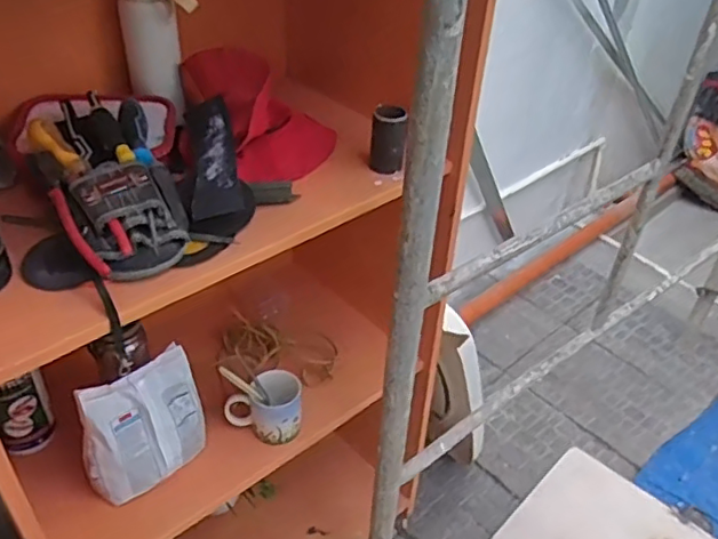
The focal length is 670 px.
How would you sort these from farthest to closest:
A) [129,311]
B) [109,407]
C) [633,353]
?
1. [633,353]
2. [109,407]
3. [129,311]

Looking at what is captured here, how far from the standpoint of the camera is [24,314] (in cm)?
70.6

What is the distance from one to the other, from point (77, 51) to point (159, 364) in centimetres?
44.8

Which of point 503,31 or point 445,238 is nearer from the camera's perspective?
point 445,238

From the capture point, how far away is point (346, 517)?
1.476 m

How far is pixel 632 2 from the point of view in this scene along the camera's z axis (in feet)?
6.826

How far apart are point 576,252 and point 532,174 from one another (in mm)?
318

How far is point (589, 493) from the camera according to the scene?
1.581 m

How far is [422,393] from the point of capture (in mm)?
1285

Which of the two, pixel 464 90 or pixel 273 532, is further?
pixel 273 532

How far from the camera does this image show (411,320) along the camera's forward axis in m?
0.849

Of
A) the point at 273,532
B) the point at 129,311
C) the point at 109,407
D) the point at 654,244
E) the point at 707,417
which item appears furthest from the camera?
the point at 654,244

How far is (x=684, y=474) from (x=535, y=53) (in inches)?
47.25

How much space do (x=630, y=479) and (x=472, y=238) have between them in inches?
32.10

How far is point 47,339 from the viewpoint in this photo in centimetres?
68.7

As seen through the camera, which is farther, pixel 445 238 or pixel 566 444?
pixel 566 444

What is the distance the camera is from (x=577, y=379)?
6.187 feet

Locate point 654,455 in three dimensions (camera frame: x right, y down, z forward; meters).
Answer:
(0.757, 0.476, 1.721)

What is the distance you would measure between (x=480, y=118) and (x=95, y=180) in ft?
5.160

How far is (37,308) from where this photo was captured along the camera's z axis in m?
0.713

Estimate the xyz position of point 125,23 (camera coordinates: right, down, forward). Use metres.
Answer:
(-0.319, -0.336, 0.917)

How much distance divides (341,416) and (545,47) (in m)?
1.287

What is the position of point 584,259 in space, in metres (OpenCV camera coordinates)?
(0.786, -0.034, 2.339)
